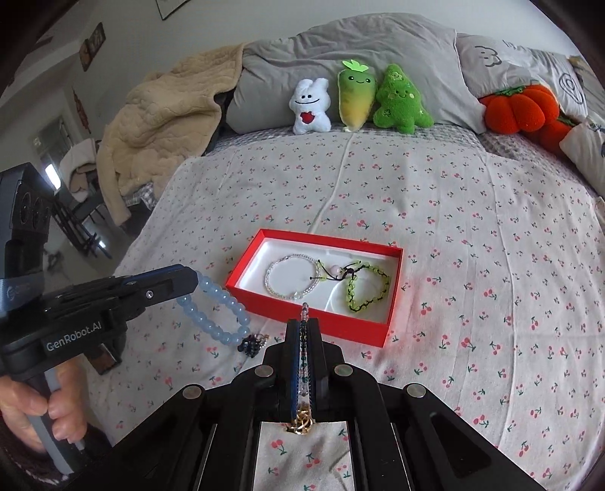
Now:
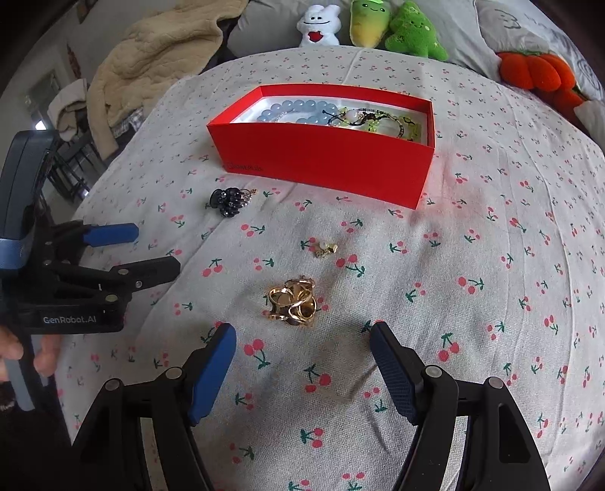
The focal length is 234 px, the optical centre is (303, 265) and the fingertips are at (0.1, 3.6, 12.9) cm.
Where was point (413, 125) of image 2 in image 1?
[385, 277]
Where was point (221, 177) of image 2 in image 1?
[241, 318]
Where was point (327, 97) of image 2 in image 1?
[317, 245]
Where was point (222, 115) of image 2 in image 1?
[235, 269]
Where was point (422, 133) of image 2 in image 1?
[390, 289]
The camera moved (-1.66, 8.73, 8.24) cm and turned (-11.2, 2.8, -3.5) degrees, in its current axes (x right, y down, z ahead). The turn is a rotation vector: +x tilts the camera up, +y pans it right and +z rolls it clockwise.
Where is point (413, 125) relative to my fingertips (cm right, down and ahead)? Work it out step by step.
In image 1: (385, 277)
Lens distortion: too large to triangulate
Depth: about 15.0 cm
Right of the camera: about 9.0 cm
Down from the camera: about -11.5 cm
Offset = (right, down, depth) - fingertips = (9.0, -11.5, 15.0) - (0.1, 3.6, 12.9) = (8.9, -15.1, 2.1) cm
Between the fingers? no
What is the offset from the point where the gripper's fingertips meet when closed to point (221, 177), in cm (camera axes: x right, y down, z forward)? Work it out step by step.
In image 1: (241, 318)
Lens distortion: too large to triangulate
Depth: about 19.8 cm
Right of the camera: about -7.6 cm
Down from the camera: about -8.2 cm
Offset = (right, down, depth) - fingertips = (-7.6, -8.2, 19.8) - (0.1, 3.6, 12.9) = (-7.7, -11.8, 6.9) cm
Between the fingers? no
